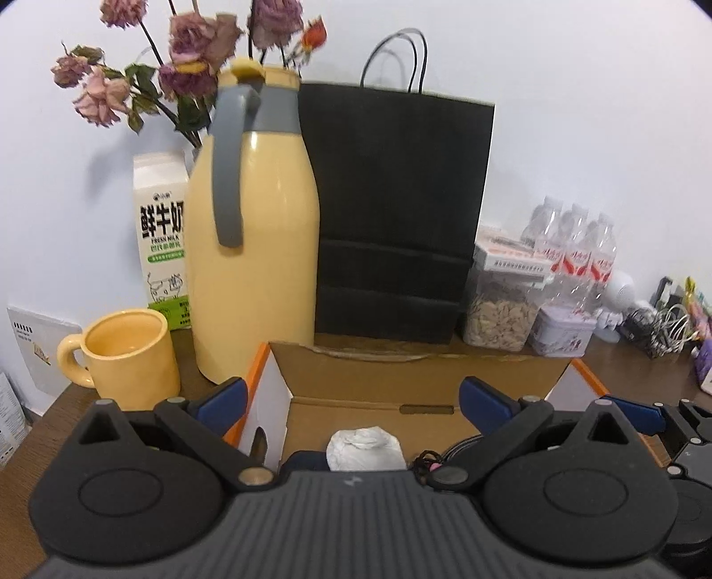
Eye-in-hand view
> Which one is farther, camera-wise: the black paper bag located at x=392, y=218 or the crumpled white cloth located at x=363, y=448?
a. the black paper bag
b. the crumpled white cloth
a
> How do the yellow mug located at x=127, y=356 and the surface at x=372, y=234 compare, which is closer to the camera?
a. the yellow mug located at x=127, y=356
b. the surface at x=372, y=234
a
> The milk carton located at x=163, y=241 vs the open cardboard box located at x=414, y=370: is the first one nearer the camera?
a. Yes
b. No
b
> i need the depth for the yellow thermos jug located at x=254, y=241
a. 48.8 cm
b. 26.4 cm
b
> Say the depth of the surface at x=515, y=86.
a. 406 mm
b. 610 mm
a
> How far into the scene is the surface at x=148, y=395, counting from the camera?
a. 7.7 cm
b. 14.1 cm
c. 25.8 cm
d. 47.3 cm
c
